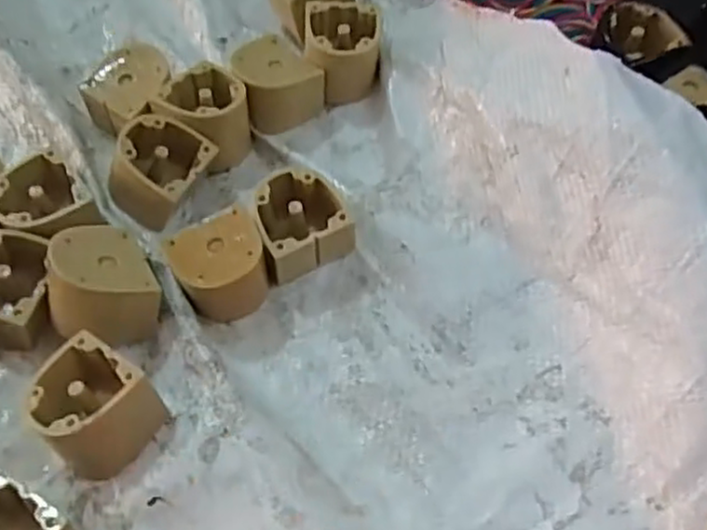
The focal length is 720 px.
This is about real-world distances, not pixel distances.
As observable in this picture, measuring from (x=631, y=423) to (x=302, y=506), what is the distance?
0.155m

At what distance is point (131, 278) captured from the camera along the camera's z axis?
1.120ft

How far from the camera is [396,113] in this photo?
0.438 metres

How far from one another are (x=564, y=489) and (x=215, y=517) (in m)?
0.157

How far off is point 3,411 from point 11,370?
2.2 centimetres

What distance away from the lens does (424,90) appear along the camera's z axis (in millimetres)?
435

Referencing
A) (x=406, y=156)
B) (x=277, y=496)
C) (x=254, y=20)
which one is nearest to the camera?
(x=277, y=496)

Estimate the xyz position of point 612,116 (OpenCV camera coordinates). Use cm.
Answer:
(12.8, -7.4, 36.3)

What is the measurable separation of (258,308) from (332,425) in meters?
0.075

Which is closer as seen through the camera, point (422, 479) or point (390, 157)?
point (422, 479)

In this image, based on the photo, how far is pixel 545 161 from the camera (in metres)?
0.382

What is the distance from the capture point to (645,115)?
35.9cm

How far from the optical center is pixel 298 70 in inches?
17.08

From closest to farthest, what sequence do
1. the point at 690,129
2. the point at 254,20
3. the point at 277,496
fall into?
the point at 277,496
the point at 690,129
the point at 254,20

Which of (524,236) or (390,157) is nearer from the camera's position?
(524,236)

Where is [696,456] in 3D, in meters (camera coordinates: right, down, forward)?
(0.146, 0.082, 0.316)

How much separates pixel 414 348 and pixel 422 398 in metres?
0.027

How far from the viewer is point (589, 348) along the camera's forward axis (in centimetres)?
35.9

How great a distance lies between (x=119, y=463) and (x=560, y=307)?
228mm

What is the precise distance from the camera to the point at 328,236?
0.370 meters

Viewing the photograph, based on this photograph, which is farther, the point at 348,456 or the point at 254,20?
the point at 254,20

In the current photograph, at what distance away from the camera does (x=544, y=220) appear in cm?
38.3

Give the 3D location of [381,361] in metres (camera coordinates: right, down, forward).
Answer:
(0.014, 0.048, 0.364)
